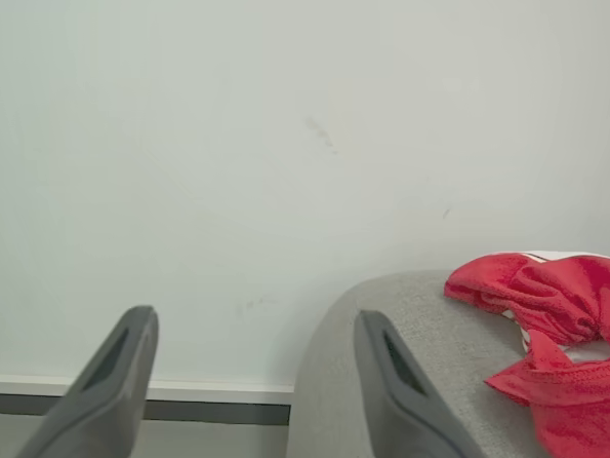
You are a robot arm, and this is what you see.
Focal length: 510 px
Range to pixel column 26, row 148? Round it. -> The camera is 21 inches from pixel column 26, row 148.
Estimate how far pixel column 100, row 420 lies from pixel column 580, row 330 in the physical scene. Round it. -> My estimate is 13 inches.
camera to pixel column 100, row 420 distance pls
Round it. -> 3 inches from the camera.
between pixel column 580, row 330 and pixel column 61, row 150 which is further from camera -> Pixel column 61, row 150 sits farther back.
Distance between pixel column 68, row 269 and pixel column 26, row 148 please
Round it. -> Close to 6 inches.
Can you tell how far pixel column 300, row 192 is from the camera? Round it. -> It's about 23 inches away.
How far into the scene is pixel column 68, row 269, counting from the camera? Round it. -> It's roughly 23 inches from the lens.
Pixel column 506, row 428 is how far from the camera? Round it. -> 11 inches from the camera.
